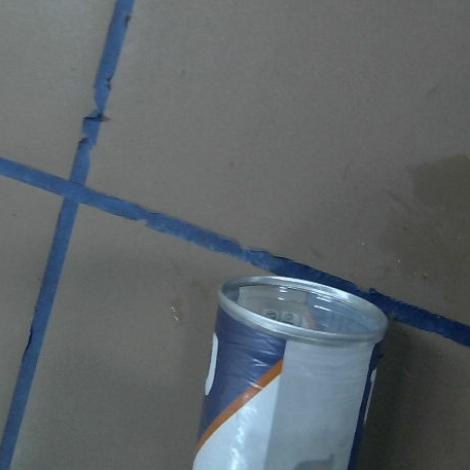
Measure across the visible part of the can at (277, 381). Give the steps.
Real size: about 6.9 cm
Edges: (209, 371), (369, 396)
Size in the image = sqrt((369 - 209)^2 + (396 - 371)^2) = 162 px
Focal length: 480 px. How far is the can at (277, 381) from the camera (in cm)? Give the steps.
Distance = focal length * real size / size in the image = 480 * 6.9 / 162 = 20.4 cm
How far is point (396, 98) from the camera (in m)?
0.233
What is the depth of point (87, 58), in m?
0.263
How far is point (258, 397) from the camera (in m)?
0.189
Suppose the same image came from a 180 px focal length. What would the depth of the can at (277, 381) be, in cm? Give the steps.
Distance = focal length * real size / size in the image = 180 * 6.9 / 162 = 7.7 cm
